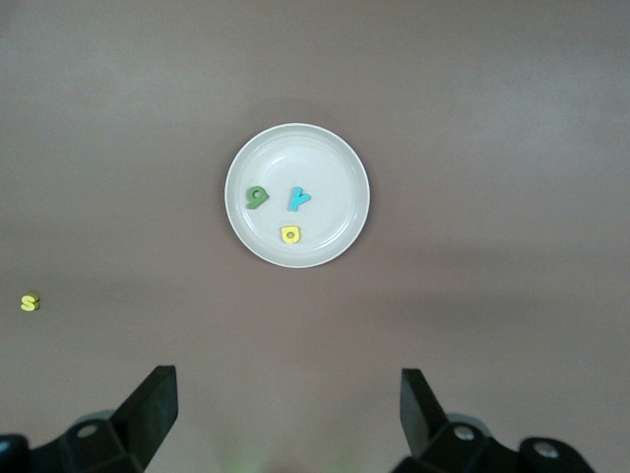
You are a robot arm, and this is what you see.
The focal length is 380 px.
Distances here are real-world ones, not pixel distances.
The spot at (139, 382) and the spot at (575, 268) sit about 70.3 centimetres from each other.
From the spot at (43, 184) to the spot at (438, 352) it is 63.7 centimetres.
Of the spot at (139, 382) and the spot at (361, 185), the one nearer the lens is the spot at (361, 185).
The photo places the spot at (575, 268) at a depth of 57.2 centimetres.
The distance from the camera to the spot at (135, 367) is 60.1 centimetres.
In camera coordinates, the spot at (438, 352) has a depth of 59.9 centimetres.
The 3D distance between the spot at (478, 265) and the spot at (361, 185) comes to 21.8 centimetres.
